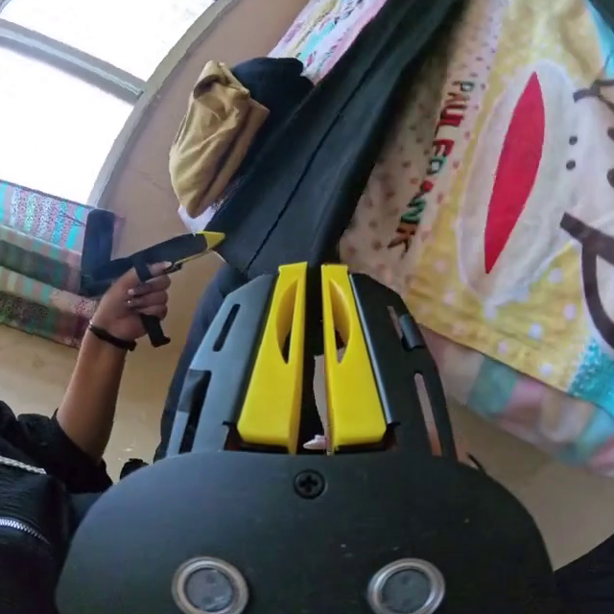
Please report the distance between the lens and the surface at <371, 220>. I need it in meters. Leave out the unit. 0.229
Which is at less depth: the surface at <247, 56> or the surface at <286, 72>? surface at <286, 72>
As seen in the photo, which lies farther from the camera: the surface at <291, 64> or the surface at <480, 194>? surface at <291, 64>
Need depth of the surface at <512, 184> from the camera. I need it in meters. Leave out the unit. 0.137
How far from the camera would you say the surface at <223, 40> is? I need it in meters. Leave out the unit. 0.862
